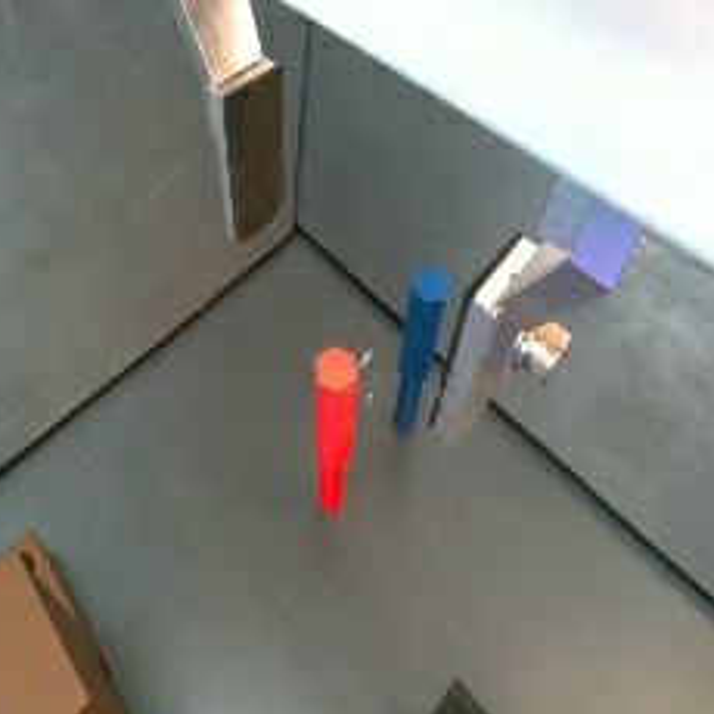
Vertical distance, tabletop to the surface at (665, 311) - 7.6 centimeters
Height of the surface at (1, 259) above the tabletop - 7.5 centimeters
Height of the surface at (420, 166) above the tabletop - 7.0 centimeters
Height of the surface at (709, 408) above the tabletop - 5.9 centimeters
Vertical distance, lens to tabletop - 28.3 centimeters
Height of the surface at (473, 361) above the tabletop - 19.4 centimeters
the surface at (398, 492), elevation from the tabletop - 0.0 centimeters
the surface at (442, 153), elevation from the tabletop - 8.0 centimeters
